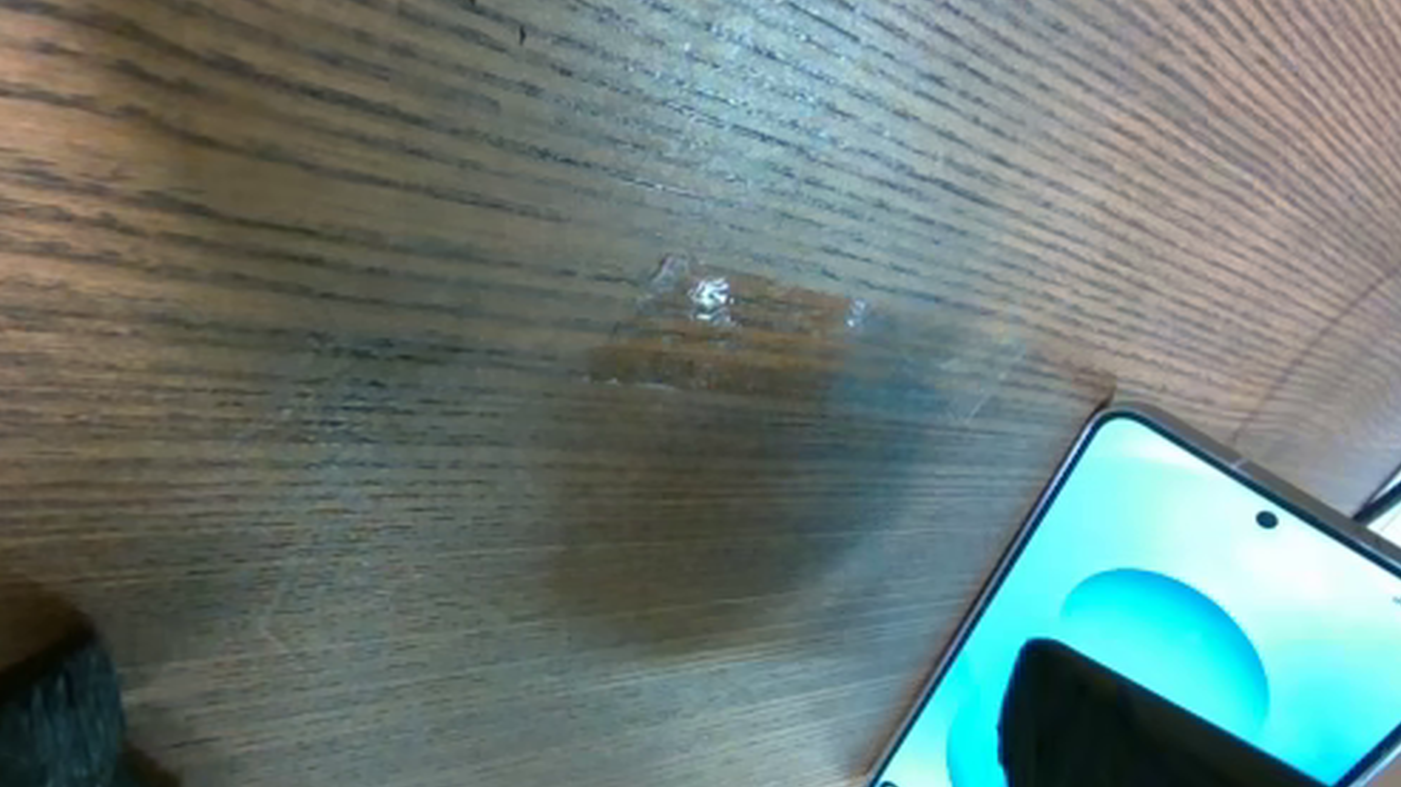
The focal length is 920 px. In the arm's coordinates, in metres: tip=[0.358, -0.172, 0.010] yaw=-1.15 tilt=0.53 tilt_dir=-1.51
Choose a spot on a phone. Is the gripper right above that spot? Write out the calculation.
Phone: pixel (1206, 581)
Spot straight below the gripper: (464, 519)
Error right in the image ≈ 0.135 m
Error up in the image ≈ -0.053 m
Image right, in the arm's axes = (cos(yaw), sin(yaw)) = (cos(-1.15), sin(-1.15)) = (0.408, -0.913)
Image up, in the arm's axes = (-sin(yaw), cos(yaw)) = (0.913, 0.408)
Move = error right × image right + error up × image up = 0.135 × (0.408, -0.913) + (-0.053) × (0.913, 0.408) = (0.007, -0.145) m
Goal = tip + move = (0.358, -0.172) + (0.007, -0.145) = (0.365, -0.317) m
Distance to move = √(0.007² + (-0.145)²) = 0.145 m
Lined up (within 0.02 m)? 0.145 ≥ 0.02, so no
